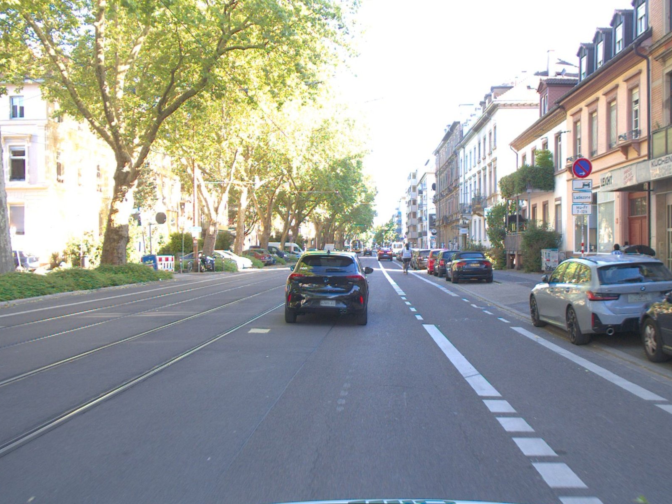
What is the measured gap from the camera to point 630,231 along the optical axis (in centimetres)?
2652

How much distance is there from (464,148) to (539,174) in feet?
120

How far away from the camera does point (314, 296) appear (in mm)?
13140

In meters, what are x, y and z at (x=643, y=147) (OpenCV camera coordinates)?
(11.34, -3.67, 24.51)

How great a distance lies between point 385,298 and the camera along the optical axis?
21064mm

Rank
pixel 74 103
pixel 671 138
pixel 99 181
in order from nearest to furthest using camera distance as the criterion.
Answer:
1. pixel 671 138
2. pixel 74 103
3. pixel 99 181

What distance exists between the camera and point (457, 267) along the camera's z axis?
99.1 ft

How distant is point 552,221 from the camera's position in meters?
37.1

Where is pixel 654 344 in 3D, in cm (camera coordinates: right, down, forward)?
(453, 125, 945)

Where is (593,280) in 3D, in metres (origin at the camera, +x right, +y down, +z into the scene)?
(4.31, 0.45, 11.19)

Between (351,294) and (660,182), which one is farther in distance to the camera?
(660,182)

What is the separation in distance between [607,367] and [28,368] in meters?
7.45

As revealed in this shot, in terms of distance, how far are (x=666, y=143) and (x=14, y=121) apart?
139 ft

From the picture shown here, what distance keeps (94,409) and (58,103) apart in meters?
40.8

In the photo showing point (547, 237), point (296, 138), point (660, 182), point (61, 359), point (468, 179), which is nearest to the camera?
point (61, 359)

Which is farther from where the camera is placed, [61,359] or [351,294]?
[351,294]

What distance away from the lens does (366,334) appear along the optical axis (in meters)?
12.2

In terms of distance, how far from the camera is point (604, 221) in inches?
1142

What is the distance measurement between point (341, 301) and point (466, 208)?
184 feet

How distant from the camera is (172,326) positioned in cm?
1281

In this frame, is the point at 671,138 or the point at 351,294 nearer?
the point at 351,294

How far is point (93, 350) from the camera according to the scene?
33.0 feet

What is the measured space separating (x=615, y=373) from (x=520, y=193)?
29.8 m
